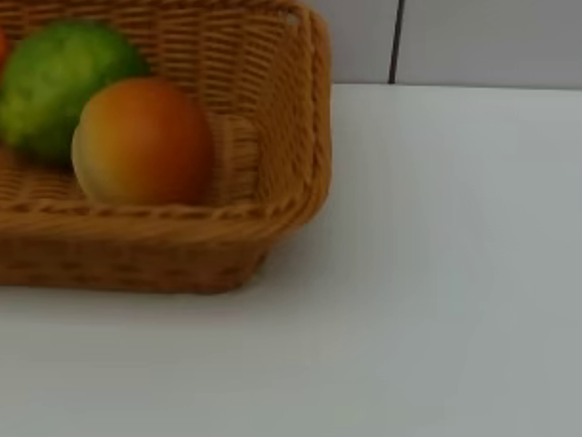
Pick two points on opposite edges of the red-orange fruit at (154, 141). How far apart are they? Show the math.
Physical size ≈ 6.7 cm
Opposite edges: (73, 141), (212, 141)
Size in pixels = 212 - 73 = 139 px
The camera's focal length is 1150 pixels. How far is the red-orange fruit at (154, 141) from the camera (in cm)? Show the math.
Depth = focal length × physical size / size in pixels = 1150 × 6.7 / 139 = 55.4 cm
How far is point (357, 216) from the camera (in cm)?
60.0
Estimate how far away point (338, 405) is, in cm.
50.9
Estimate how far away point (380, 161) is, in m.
0.63
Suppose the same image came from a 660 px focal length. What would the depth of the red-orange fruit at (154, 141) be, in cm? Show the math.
Depth = focal length × physical size / size in pixels = 660 × 6.7 / 139 = 31.8 cm
